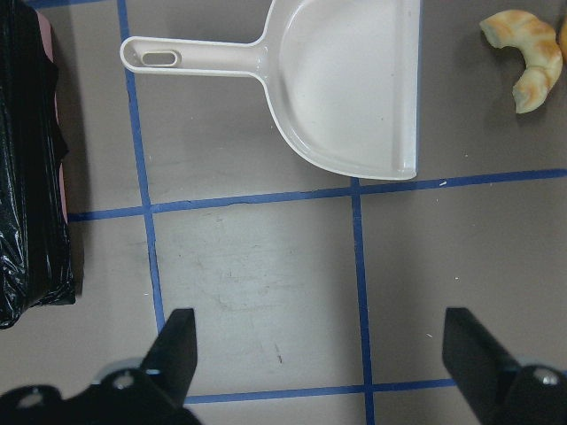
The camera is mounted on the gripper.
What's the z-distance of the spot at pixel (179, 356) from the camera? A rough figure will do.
About 12 cm
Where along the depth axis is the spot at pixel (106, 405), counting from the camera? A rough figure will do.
About 9 cm
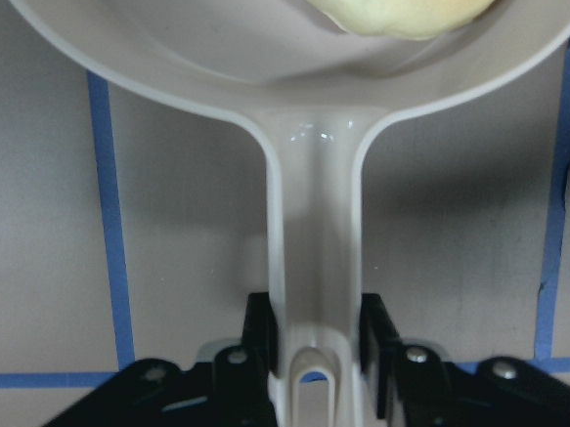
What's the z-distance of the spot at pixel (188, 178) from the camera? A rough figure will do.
About 24 cm
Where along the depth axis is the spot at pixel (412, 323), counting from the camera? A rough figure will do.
About 26 cm
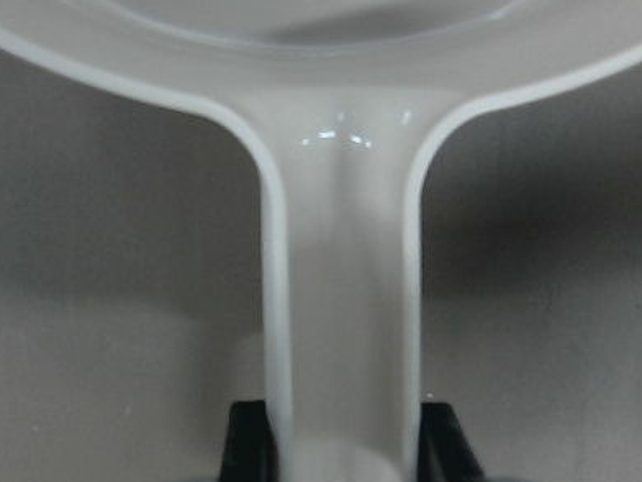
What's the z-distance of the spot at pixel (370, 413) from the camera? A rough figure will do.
About 15 cm
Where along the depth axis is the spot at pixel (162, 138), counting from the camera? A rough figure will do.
About 20 cm
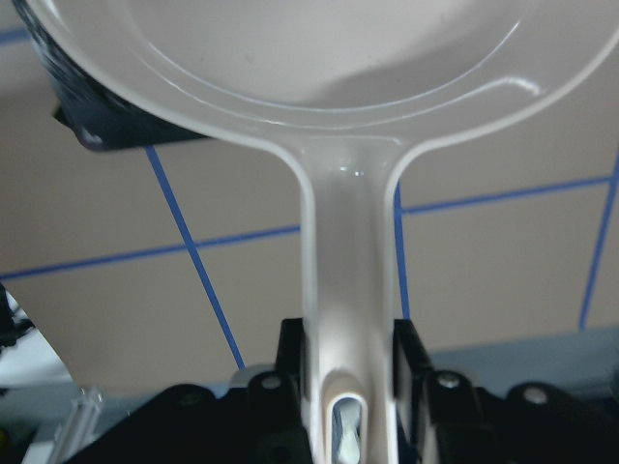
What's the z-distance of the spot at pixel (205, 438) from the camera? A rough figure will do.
About 10 cm
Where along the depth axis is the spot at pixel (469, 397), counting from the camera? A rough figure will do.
About 10 cm
